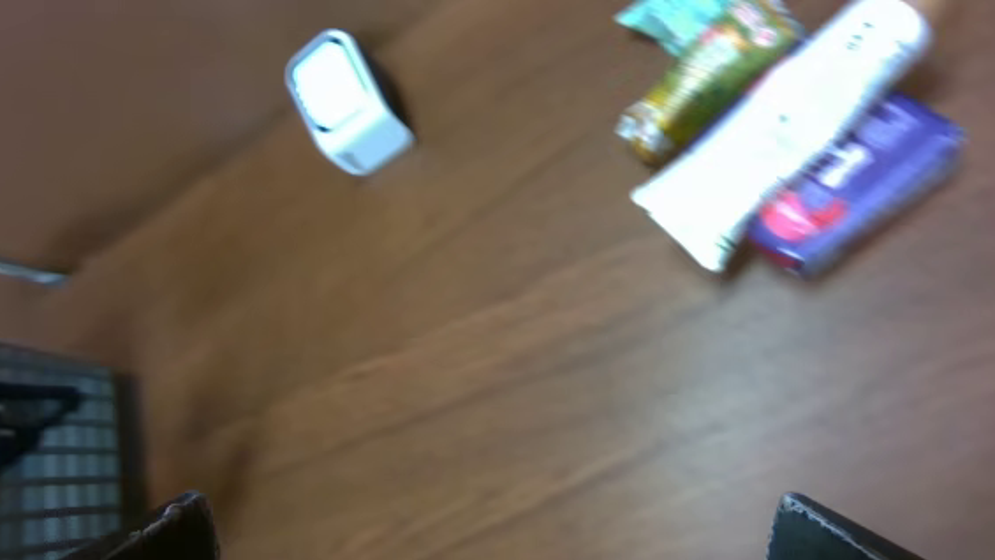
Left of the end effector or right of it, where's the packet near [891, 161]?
Right, I think.
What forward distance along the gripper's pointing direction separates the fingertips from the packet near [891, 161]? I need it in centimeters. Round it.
Something like 29 centimeters.
